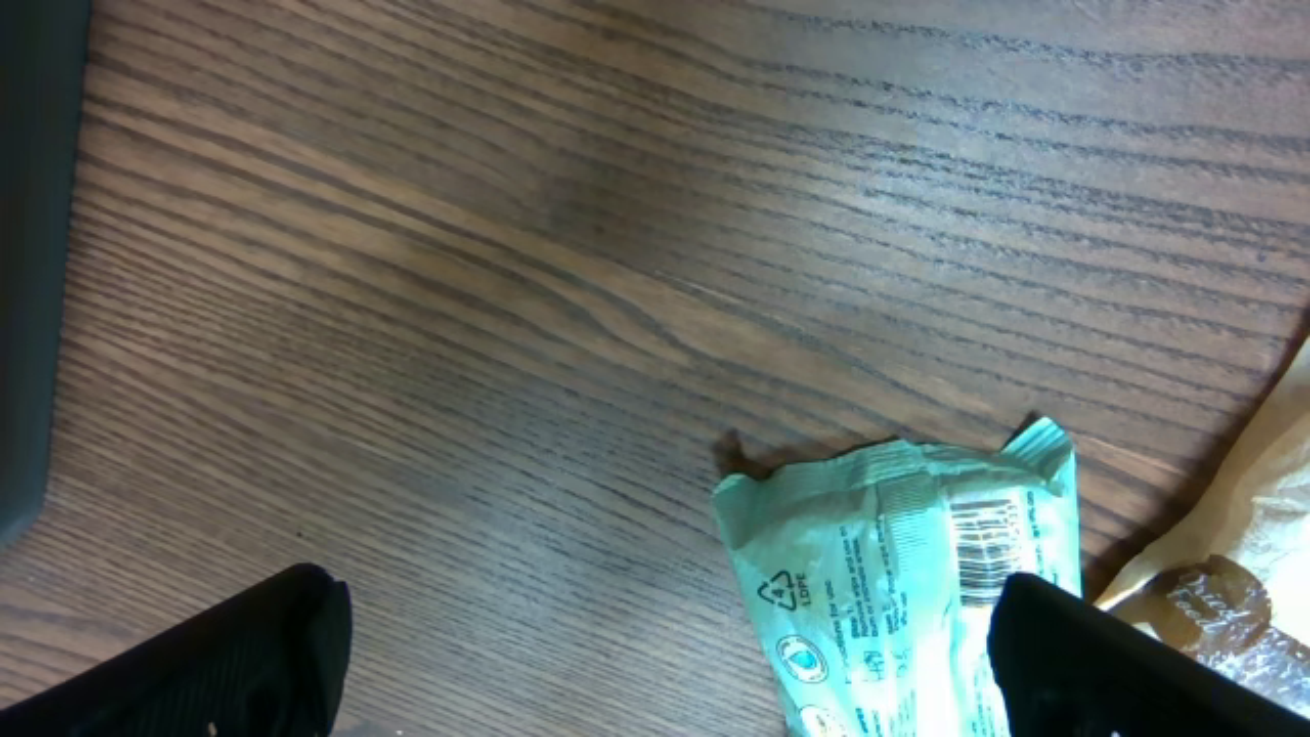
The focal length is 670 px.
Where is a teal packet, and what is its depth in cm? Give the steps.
Location: (881, 539)
Edges: (752, 616), (1078, 569)
Span in the image = √((1078 - 752)² + (616 - 569)²) = 329 px
True span ≈ 7.3 cm
Depth = focal length · true span / span in the image = 670 · 7.3 / 329 = 14.9 cm
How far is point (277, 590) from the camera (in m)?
0.08
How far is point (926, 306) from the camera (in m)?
0.15
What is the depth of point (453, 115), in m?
0.15
